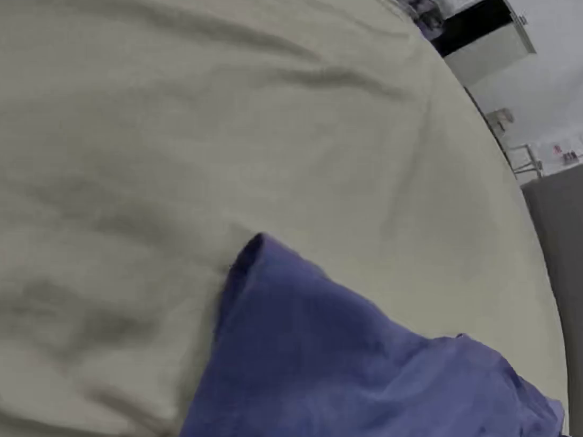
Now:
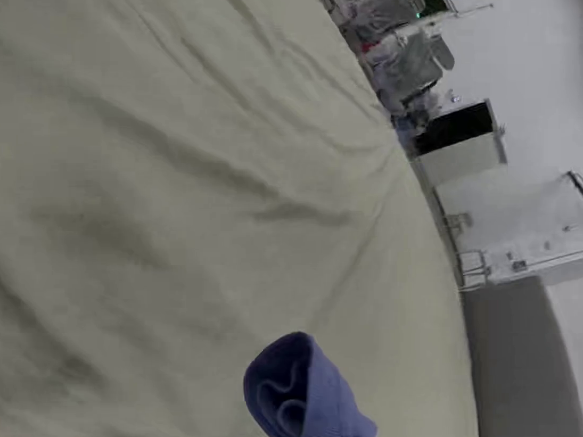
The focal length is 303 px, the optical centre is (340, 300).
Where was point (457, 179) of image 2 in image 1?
[487, 77]
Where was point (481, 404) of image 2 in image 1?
[560, 302]
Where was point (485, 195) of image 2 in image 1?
[520, 88]
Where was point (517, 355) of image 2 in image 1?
out of view
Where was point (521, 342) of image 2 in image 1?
out of view
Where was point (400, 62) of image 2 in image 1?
out of view
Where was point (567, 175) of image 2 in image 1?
out of view
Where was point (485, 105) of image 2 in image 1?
out of view
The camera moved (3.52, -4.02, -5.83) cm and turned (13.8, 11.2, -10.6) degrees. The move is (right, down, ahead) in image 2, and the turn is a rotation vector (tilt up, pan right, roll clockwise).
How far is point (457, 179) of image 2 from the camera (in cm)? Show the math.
Same point in image 1: (487, 77)
Lens distortion: too large to triangulate
Depth ≈ 650.5 cm
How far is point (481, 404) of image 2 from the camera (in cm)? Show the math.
Same point in image 1: (560, 302)
Lens distortion: too large to triangulate
Depth ≈ 126.5 cm
